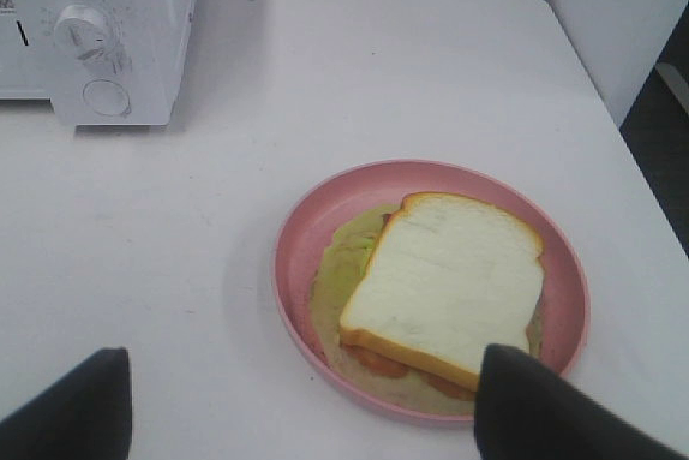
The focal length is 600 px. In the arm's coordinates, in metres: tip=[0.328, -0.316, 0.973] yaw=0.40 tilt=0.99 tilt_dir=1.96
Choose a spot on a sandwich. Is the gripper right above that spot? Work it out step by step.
Sandwich: at (443, 284)
Spot straight below the gripper: below the picture
Gap right in the picture ≈ 0.095 m
Gap up in the picture ≈ 0.148 m
Picture right, in the arm's axes = (cos(yaw), sin(yaw)) = (cos(0.40), sin(0.40)) = (0.921, 0.389)
Picture up, in the arm's axes = (-sin(yaw), cos(yaw)) = (-0.389, 0.921)
Move = gap right · picture right + gap up · picture up = 0.095 · (0.921, 0.389) + 0.148 · (-0.389, 0.921) = (0.030, 0.173) m
New position = tip + move = (0.328, -0.316) + (0.030, 0.173) = (0.358, -0.143) m
Distance to move = √(0.030² + 0.173²) = 0.176 m
Lined up (within 0.02 m)? 0.176 ≥ 0.02, so no
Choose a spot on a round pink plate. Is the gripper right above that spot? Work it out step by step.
Round pink plate: at (305, 245)
Spot straight below the gripper: below the picture
Gap right in the picture ≈ 0.012 m
Gap up in the picture ≈ 0.208 m
Picture right, in the arm's axes = (cos(yaw), sin(yaw)) = (cos(0.40), sin(0.40)) = (0.921, 0.389)
Picture up, in the arm's axes = (-sin(yaw), cos(yaw)) = (-0.389, 0.921)
Move = gap right · picture right + gap up · picture up = 0.012 · (0.921, 0.389) + 0.208 · (-0.389, 0.921) = (-0.070, 0.196) m
New position = tip + move = (0.328, -0.316) + (-0.070, 0.196) = (0.258, -0.120) m
Distance to move = √((-0.070)² + 0.196²) = 0.208 m
Lined up (within 0.02 m)? 0.208 ≥ 0.02, so no
